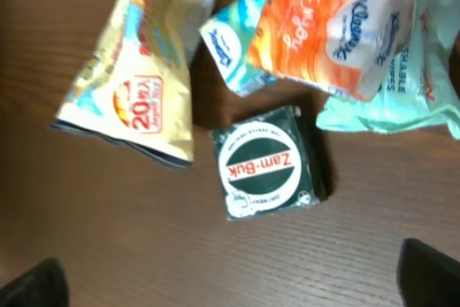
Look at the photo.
Prompt: Should someone push the orange packet at column 334, row 28 leftward, as the camera sees it, to bring it within the gripper's reach?
Response: Yes.

Prompt: Do you disagree or agree: the gripper isn't to the left of the orange packet at column 334, row 28 in the wrist camera image.
Response: Disagree.

